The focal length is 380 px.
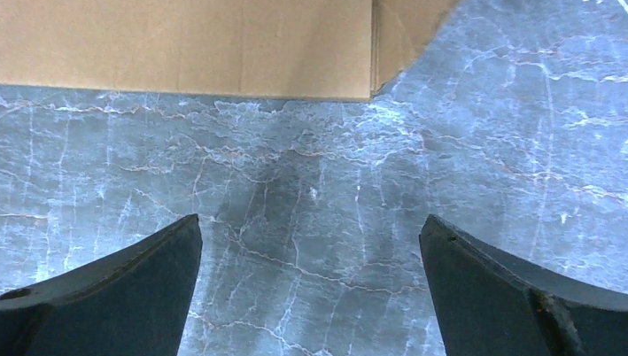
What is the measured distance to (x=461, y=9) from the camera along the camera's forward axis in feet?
0.61

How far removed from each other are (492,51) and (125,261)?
181 mm

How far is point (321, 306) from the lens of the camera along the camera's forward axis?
0.17m

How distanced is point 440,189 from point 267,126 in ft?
0.28

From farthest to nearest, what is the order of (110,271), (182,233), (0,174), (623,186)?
1. (623,186)
2. (0,174)
3. (182,233)
4. (110,271)

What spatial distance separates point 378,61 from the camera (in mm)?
179

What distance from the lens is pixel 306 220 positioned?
0.17 metres

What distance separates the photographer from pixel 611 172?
183mm

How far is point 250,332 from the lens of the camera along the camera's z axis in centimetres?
16.3

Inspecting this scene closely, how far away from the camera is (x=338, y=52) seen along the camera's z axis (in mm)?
177

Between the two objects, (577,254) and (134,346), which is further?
(577,254)

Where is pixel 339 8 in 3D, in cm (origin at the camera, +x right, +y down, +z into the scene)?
(1.2, -8.0, 18.1)

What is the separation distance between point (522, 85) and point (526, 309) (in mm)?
143

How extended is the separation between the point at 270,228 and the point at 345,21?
10.3 centimetres

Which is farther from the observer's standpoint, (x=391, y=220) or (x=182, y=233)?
(x=391, y=220)

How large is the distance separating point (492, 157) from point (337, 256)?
0.09 metres

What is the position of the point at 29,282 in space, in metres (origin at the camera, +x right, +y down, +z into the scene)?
(-0.118, 0.043, 0.158)

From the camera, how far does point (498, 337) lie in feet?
0.28

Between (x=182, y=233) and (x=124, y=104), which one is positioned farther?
(x=124, y=104)

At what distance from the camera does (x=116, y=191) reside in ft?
0.54

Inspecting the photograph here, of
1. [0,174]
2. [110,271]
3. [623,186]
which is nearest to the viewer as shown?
[110,271]

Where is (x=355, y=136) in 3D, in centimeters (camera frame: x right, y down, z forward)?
(1.9, -1.9, 17.5)

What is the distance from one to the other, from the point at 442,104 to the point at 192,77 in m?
0.12
